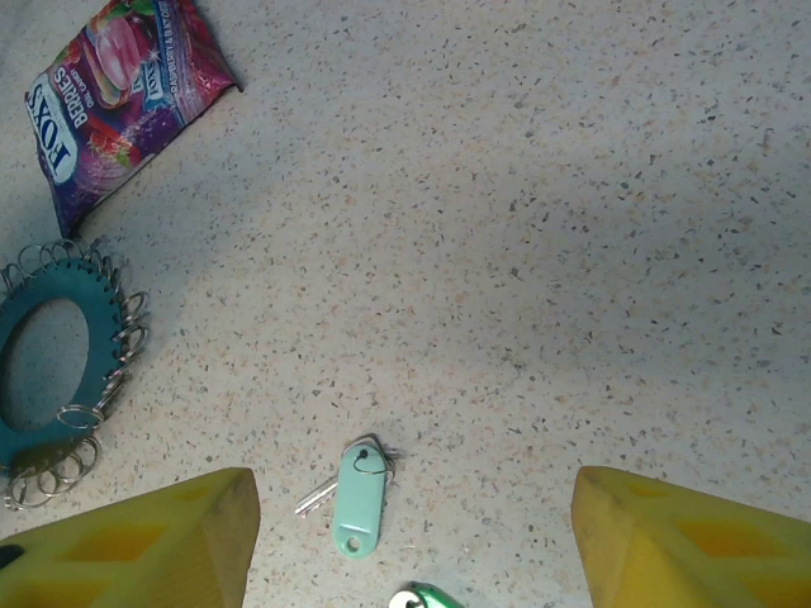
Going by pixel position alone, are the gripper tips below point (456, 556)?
no
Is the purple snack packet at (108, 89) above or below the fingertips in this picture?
above
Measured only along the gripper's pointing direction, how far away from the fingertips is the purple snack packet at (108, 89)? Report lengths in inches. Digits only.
11.0
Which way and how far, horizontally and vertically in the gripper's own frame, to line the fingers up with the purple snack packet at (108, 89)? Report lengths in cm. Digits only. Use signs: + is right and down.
-19.6, -5.9
